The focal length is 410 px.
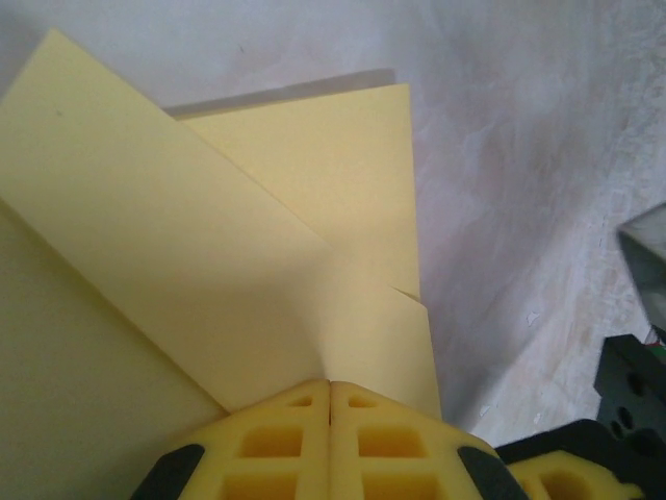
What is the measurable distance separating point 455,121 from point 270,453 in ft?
0.33

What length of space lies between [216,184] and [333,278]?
3.5 cm

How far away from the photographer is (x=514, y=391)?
0.19 metres

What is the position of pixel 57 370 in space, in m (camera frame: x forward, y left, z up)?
(0.057, 0.038, -0.016)

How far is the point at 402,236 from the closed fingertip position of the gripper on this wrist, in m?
0.04

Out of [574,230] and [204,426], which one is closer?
[204,426]

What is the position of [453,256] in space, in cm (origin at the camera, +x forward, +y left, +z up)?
(13.0, -4.0, -0.1)

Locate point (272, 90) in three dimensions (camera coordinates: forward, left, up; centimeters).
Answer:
(7.4, 1.0, 3.0)

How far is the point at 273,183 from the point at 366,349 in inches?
1.98

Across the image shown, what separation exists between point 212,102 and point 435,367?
10.6cm

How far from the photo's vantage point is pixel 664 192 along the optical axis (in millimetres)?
424

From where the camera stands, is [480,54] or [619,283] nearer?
[480,54]

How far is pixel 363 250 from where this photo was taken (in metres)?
0.10

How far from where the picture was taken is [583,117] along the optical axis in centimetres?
19.9

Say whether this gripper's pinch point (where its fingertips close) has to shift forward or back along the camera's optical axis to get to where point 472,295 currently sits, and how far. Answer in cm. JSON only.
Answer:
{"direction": "forward", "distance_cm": 5.0}

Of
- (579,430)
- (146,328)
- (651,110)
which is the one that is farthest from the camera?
(651,110)

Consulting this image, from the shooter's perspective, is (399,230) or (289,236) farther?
(399,230)

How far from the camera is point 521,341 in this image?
18.7 cm

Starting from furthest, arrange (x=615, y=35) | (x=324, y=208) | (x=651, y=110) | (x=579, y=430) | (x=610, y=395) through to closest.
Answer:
(x=651, y=110)
(x=615, y=35)
(x=610, y=395)
(x=579, y=430)
(x=324, y=208)

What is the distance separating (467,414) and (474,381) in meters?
0.01

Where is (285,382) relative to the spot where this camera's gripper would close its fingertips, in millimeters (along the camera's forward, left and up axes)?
(-7, 9, 7)

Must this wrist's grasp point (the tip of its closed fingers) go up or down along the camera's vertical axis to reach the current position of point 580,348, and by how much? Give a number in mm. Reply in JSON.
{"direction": "down", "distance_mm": 29}

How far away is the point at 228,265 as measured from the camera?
7.3 centimetres

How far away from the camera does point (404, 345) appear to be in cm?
11.6

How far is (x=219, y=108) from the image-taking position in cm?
6.7

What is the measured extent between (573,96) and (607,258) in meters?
0.15

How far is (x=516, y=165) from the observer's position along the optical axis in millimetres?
153
